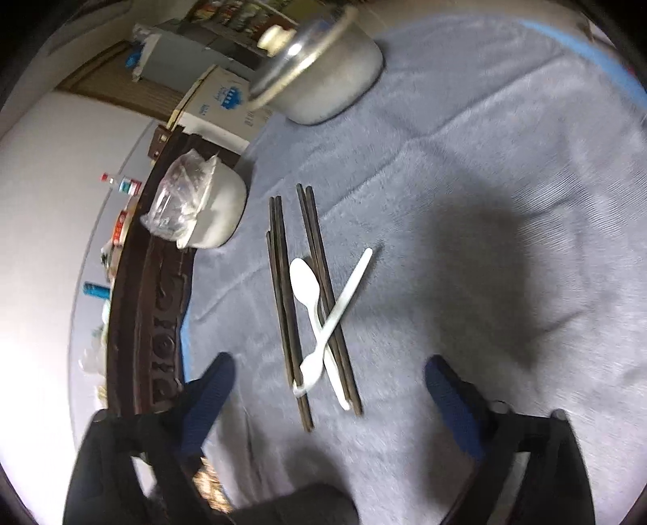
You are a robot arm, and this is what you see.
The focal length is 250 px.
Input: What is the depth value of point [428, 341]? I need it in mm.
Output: 157mm.
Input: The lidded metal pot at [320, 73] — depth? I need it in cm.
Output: 21.0cm.
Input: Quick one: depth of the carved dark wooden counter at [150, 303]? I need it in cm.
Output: 48.2cm.
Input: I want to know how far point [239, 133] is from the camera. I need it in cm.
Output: 144.5cm.
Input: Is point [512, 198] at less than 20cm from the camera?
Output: Yep.
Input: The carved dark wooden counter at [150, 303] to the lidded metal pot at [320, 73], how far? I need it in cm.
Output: 57.4cm.
